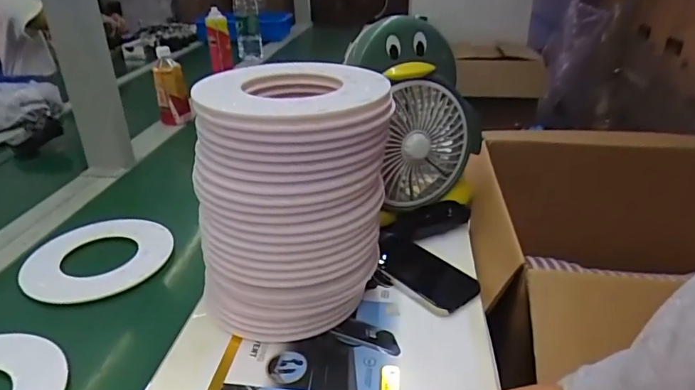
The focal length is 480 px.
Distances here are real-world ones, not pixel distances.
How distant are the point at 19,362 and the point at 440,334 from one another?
0.454 m

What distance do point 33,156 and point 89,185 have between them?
0.967 ft

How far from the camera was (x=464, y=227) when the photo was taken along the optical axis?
72.3 centimetres

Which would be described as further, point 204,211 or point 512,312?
point 512,312

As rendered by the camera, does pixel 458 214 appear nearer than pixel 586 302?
No

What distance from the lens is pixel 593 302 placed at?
56.2 centimetres

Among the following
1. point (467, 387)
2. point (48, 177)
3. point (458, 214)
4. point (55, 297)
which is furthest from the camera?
point (48, 177)

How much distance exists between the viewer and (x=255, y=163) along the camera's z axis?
0.427m

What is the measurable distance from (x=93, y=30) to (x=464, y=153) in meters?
0.748

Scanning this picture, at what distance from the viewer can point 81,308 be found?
1.914 ft

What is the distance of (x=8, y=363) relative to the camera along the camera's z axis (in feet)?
1.656

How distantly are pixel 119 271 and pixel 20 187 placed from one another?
0.608m

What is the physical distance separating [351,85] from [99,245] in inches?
18.08

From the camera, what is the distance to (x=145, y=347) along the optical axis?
54.0 cm

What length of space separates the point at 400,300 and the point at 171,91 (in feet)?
2.800

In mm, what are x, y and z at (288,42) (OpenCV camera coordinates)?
(-255, -660, 2077)

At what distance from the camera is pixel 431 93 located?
68.7 cm

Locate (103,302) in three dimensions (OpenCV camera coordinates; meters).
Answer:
(-0.300, 0.132, 0.592)

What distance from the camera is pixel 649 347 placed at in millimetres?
321

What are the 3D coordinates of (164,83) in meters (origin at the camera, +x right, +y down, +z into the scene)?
(-0.442, -0.271, 1.157)

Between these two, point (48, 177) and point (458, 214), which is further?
point (48, 177)

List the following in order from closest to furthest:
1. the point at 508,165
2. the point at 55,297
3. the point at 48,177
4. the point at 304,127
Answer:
the point at 304,127, the point at 55,297, the point at 508,165, the point at 48,177

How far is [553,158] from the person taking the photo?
2.818 ft
